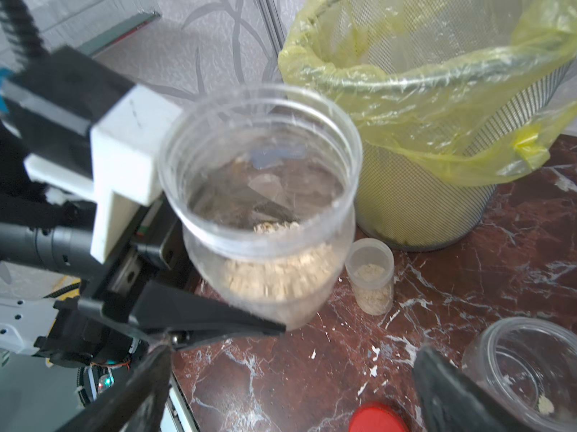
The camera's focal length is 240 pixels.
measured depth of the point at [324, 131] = 3.6 inches
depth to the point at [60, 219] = 6.0 inches
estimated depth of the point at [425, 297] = 13.7 inches
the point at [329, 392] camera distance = 12.8 inches
